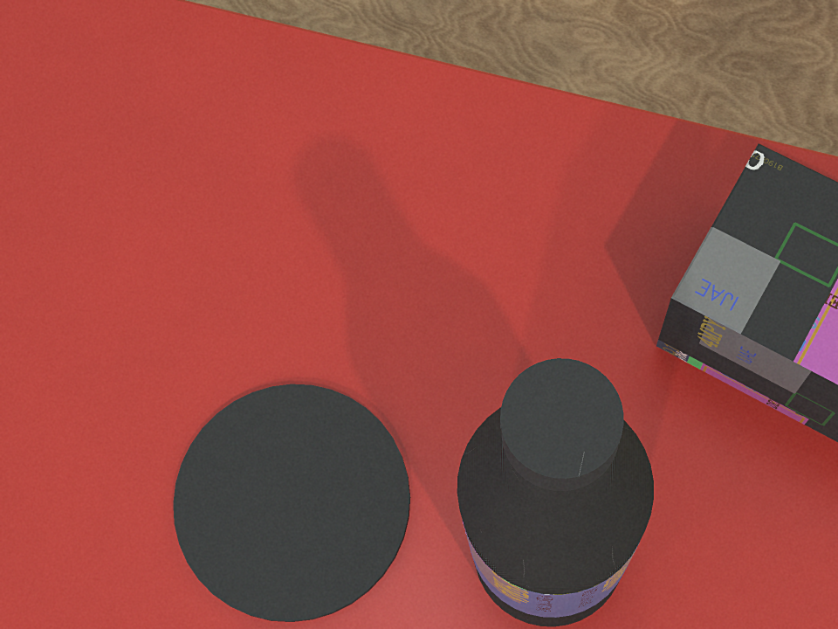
From where the picture was taken, the spot at pixel (x=535, y=596) is about 46 cm away.
The spot at pixel (x=736, y=149) sits 61 cm from the camera.
Comparing the bottle at (x=554, y=494) and the coaster at (x=291, y=502), the smaller distance from the camera belongs to the bottle.
In the real scene, the coaster at (x=291, y=502) and the bottle at (x=554, y=494) are separated by 23 cm, point to point.
Measured from the camera, the spot at pixel (x=330, y=245) is 61 cm away.
Between the spot at pixel (x=578, y=430) and the spot at pixel (x=369, y=453), the more distant from the lens is the spot at pixel (x=369, y=453).
The segment joining the spot at pixel (x=578, y=430) and the spot at pixel (x=330, y=245) has a length of 28 cm.
